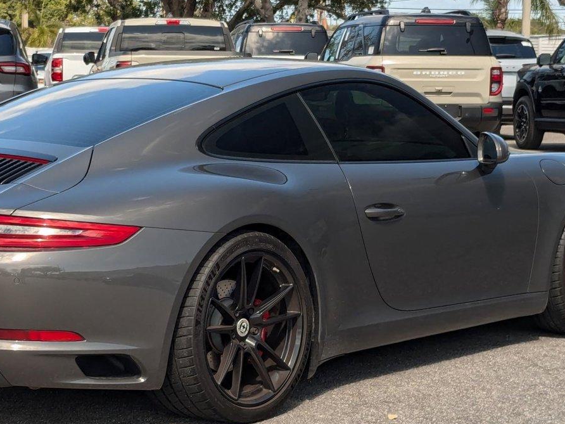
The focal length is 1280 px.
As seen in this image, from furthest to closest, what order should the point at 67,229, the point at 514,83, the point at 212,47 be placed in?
the point at 514,83 > the point at 212,47 > the point at 67,229

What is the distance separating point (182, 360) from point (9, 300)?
2.32ft

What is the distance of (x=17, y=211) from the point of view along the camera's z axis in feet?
15.0

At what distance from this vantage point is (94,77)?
622cm

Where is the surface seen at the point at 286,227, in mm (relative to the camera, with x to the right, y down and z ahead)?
(16, 61, 5160)

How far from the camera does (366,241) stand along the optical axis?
5546 millimetres

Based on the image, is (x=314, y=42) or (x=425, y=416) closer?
(x=425, y=416)

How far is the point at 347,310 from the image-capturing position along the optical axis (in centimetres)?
549

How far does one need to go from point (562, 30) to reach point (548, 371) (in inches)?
1943

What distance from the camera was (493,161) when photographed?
244 inches

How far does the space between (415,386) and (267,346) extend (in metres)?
0.94

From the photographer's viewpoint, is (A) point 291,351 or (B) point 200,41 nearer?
(A) point 291,351

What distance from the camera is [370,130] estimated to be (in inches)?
232

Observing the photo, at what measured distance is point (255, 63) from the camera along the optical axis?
238 inches

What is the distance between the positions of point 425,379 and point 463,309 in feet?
1.38

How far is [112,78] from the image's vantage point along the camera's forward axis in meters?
6.00

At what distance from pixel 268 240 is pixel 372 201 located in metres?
0.71

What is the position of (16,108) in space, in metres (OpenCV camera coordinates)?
(-1.22, -0.47, 5.84)

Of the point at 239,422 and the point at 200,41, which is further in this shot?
the point at 200,41

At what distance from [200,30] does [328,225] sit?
1354 centimetres

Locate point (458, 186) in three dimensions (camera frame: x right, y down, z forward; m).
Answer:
(0.83, -0.12, 6.07)

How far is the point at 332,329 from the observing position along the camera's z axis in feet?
17.8

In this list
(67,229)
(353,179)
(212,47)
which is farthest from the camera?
(212,47)
